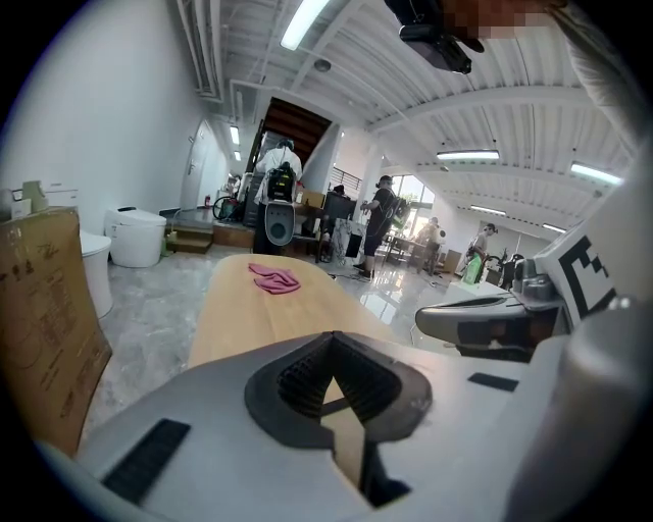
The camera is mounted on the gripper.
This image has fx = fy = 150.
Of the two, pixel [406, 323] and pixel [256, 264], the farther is pixel [406, 323].
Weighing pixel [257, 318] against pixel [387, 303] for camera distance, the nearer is pixel [257, 318].
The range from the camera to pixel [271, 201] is 1.37 m.
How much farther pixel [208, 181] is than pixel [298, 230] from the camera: 0.82 m.
